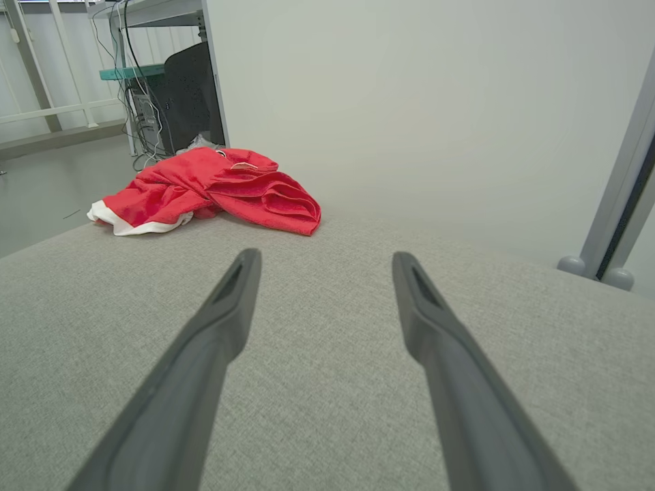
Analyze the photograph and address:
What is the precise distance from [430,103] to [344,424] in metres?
0.61

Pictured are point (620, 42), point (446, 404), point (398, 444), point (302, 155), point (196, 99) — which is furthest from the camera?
point (196, 99)

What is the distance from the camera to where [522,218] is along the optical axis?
2.000 ft

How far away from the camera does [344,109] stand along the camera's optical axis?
0.77 meters

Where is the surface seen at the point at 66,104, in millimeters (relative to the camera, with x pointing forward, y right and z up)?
(2729, -2173, 1174)

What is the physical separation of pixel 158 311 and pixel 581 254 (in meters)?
0.66

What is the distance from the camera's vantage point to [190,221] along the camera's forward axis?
17.91 inches

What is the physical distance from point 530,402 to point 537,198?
0.48 m

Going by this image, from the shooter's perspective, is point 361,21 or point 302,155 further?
point 302,155

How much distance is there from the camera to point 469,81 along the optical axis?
22.65 inches

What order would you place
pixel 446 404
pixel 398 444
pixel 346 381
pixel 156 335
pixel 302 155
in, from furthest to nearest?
pixel 302 155 > pixel 156 335 > pixel 346 381 > pixel 398 444 > pixel 446 404

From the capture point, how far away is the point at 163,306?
29.9 cm

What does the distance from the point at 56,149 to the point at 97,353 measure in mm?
3258

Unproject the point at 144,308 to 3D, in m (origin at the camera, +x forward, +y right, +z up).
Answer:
(0.297, -0.162, -0.055)

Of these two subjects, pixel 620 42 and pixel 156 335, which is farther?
pixel 620 42

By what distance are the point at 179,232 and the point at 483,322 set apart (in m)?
0.36

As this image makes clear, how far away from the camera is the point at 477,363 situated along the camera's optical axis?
0.228 ft

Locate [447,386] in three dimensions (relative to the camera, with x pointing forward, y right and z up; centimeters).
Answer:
(6.9, 2.5, -2.9)

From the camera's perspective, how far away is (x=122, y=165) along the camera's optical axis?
7.483ft

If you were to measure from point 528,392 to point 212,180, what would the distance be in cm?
40.1

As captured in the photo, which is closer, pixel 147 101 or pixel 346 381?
pixel 346 381

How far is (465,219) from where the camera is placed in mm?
680

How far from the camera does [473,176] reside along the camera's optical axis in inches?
25.06
